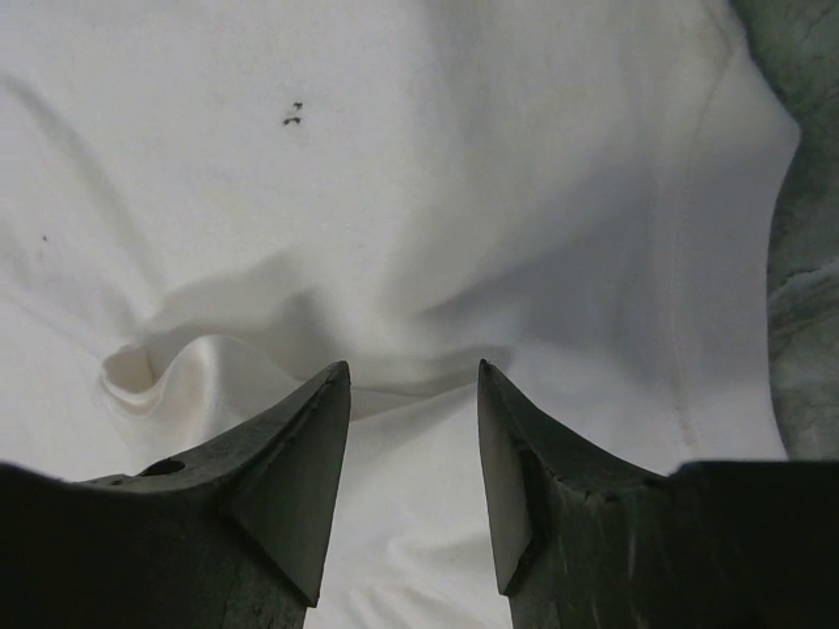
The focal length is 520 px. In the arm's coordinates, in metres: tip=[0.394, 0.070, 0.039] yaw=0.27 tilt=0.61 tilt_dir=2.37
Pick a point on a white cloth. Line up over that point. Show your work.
White cloth: at (528, 186)
Where the gripper would land: (441, 341)
Offset right in the image ≈ 0.026 m
Offset up in the image ≈ 0.052 m
Image right, in the arm's axes = (cos(yaw), sin(yaw)) = (cos(0.27), sin(0.27)) = (0.964, 0.267)
Image up, in the arm's axes = (-sin(yaw), cos(yaw)) = (-0.267, 0.964)
Move = offset right × image right + offset up × image up = 0.026 × (0.964, 0.267) + 0.052 × (-0.267, 0.964) = (0.011, 0.057) m
Goal = tip + move = (0.394, 0.070) + (0.011, 0.057) = (0.405, 0.127) m
Length of the move = √(0.011² + 0.057²) = 0.058 m
Already lined up (within 0.02 m)? 0.058 ≥ 0.02, so no
